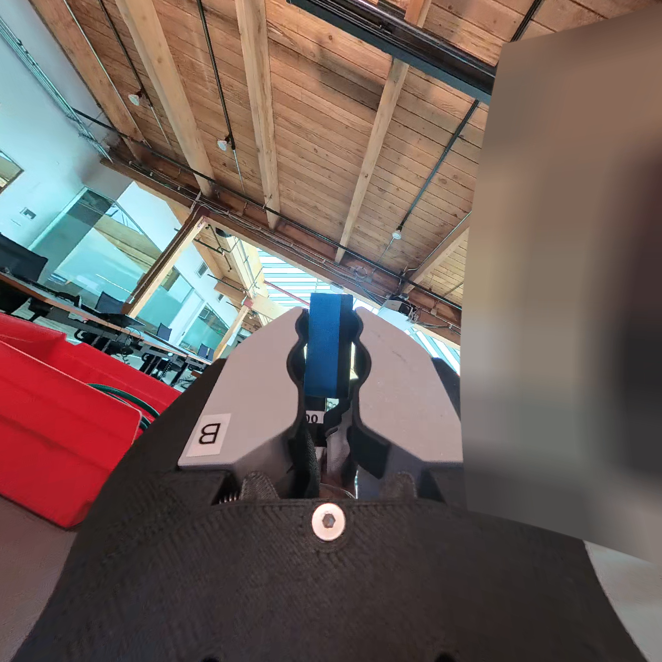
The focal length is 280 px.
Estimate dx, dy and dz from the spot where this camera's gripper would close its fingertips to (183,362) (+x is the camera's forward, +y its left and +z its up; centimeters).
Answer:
(440.3, 241.8, -53.2)

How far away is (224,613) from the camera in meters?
0.040

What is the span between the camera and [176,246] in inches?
176.91

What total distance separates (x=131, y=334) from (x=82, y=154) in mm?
3847

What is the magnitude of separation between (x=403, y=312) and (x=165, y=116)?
4262 millimetres

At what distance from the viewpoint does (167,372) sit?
4442 millimetres

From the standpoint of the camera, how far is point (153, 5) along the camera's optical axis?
2.592 metres

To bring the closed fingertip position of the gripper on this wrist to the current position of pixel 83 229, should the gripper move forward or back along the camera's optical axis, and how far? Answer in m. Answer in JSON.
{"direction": "forward", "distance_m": 4.410}

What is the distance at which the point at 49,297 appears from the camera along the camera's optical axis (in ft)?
6.129

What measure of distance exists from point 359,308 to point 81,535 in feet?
0.354

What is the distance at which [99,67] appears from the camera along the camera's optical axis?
3529 millimetres

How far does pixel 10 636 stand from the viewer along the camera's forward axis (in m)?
0.143

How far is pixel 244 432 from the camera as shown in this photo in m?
0.070

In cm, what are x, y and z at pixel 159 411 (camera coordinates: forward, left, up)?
(7.5, 4.6, -2.2)

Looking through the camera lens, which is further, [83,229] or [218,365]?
[83,229]

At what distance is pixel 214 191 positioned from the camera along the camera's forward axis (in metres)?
4.741

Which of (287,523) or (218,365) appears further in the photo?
(218,365)

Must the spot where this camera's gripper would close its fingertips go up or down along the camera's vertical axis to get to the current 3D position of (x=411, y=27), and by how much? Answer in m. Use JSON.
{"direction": "up", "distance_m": 1.741}

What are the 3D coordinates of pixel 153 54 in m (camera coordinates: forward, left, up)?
(2.812, 1.792, 2.798)

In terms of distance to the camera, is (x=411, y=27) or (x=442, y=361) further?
(x=411, y=27)

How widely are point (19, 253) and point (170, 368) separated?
2.396 m

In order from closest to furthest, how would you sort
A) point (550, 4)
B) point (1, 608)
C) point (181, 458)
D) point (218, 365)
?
point (181, 458)
point (218, 365)
point (1, 608)
point (550, 4)

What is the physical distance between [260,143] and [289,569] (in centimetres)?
385.9

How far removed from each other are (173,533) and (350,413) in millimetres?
156

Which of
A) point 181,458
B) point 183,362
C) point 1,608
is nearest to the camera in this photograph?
point 181,458

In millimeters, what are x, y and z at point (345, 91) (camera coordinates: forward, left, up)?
(2503, -129, 2161)

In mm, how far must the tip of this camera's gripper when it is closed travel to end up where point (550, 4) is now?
2626
